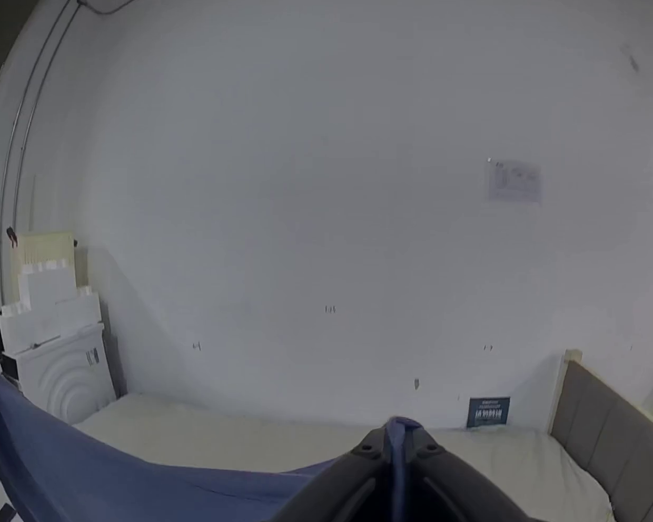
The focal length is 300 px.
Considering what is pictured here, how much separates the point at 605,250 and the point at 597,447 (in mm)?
770

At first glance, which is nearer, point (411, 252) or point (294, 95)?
point (411, 252)

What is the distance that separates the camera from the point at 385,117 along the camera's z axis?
1046mm

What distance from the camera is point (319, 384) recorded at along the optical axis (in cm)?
113.5

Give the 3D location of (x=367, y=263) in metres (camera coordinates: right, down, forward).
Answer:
(0.148, 0.008, 1.078)

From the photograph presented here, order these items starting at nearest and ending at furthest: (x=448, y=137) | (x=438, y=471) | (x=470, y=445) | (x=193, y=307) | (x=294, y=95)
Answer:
1. (x=438, y=471)
2. (x=470, y=445)
3. (x=448, y=137)
4. (x=294, y=95)
5. (x=193, y=307)

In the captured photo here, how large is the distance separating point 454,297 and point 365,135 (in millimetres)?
688

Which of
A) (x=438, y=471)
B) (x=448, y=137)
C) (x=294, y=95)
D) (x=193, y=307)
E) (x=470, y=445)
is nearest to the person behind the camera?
(x=438, y=471)

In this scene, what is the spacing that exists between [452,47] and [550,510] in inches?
64.58

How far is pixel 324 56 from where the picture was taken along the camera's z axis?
110.7cm

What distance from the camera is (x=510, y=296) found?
94.1 cm

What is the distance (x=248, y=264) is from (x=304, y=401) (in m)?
0.602

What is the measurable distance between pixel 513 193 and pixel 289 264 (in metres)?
0.881

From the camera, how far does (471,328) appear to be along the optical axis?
983mm

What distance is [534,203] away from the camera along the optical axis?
2.984 ft

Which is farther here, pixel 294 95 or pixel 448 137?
pixel 294 95

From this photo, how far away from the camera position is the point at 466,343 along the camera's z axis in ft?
3.241

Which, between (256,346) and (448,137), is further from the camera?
(256,346)

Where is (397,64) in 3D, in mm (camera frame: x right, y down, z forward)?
(233, -794, 1025)

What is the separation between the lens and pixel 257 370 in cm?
120.4

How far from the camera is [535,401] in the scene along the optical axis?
907mm

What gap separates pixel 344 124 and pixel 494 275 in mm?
798

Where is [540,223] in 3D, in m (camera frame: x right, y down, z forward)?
(0.769, -0.167, 0.905)
